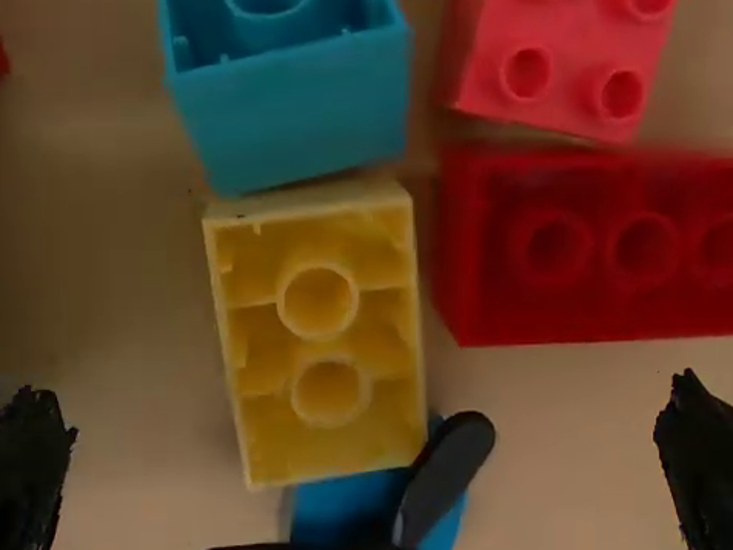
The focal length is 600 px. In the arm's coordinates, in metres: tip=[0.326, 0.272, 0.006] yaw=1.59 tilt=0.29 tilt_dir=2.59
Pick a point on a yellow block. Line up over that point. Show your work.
Yellow block: at (316, 330)
Going straight down, the gripper lands at: (345, 391)
Offset right in the picture ≈ -0.005 m
Offset up in the picture ≈ 0.012 m
Picture right, in the arm's axes = (cos(yaw), sin(yaw)) = (cos(1.59), sin(1.59)) = (-0.019, 1.000)
Picture up, in the arm's axes = (-sin(yaw), cos(yaw)) = (-1.000, -0.019)
Move = offset right × picture right + offset up × picture up = -0.005 × (-0.019, 1.000) + 0.012 × (-1.000, -0.019) = (-0.012, -0.005) m
New position = tip + move = (0.326, 0.272) + (-0.012, -0.005) = (0.314, 0.267) m
Distance to move = √((-0.012)² + (-0.005)²) = 0.013 m
Lined up already (within 0.02 m)? 0.013 < 0.02, so yes
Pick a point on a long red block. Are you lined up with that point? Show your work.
Long red block: at (633, 248)
Going straight down, the gripper lands at: (345, 391)
Offset right in the picture ≈ 0.052 m
Offset up in the picture ≈ 0.022 m
Picture right, in the arm's axes = (cos(yaw), sin(yaw)) = (cos(1.59), sin(1.59)) = (-0.019, 1.000)
Picture up, in the arm's axes = (-sin(yaw), cos(yaw)) = (-1.000, -0.019)
Move = offset right × picture right + offset up × picture up = 0.052 × (-0.019, 1.000) + 0.022 × (-1.000, -0.019) = (-0.023, 0.052) m
New position = tip + move = (0.326, 0.272) + (-0.023, 0.052) = (0.303, 0.324) m
Distance to move = √((-0.023)² + 0.052²) = 0.057 m
Lined up (within 0.02 m)? 0.057 ≥ 0.02, so no
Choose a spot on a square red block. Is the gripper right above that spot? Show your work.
Square red block: at (565, 25)
Going straight down, the gripper lands at: (345, 391)
Offset right in the picture ≈ 0.036 m
Offset up in the picture ≈ 0.061 m
Picture right, in the arm's axes = (cos(yaw), sin(yaw)) = (cos(1.59), sin(1.59)) = (-0.019, 1.000)
Picture up, in the arm's axes = (-sin(yaw), cos(yaw)) = (-1.000, -0.019)
Move = offset right × picture right + offset up × picture up = 0.036 × (-0.019, 1.000) + 0.061 × (-1.000, -0.019) = (-0.062, 0.035) m
New position = tip + move = (0.326, 0.272) + (-0.062, 0.035) = (0.264, 0.307) m
Distance to move = √((-0.062)² + 0.035²) = 0.071 m
Lined up (within 0.02 m)? 0.071 ≥ 0.02, so no
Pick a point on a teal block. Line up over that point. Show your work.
Teal block: at (284, 93)
Going straight down, the gripper lands at: (345, 391)
Offset right in the picture ≈ -0.010 m
Offset up in the picture ≈ 0.051 m
Picture right, in the arm's axes = (cos(yaw), sin(yaw)) = (cos(1.59), sin(1.59)) = (-0.019, 1.000)
Picture up, in the arm's axes = (-sin(yaw), cos(yaw)) = (-1.000, -0.019)
Move = offset right × picture right + offset up × picture up = -0.010 × (-0.019, 1.000) + 0.051 × (-1.000, -0.019) = (-0.051, -0.011) m
New position = tip + move = (0.326, 0.272) + (-0.051, -0.011) = (0.275, 0.261) m
Distance to move = √((-0.051)² + (-0.011)²) = 0.052 m
Lined up already (within 0.02 m)? 0.052 ≥ 0.02, so no
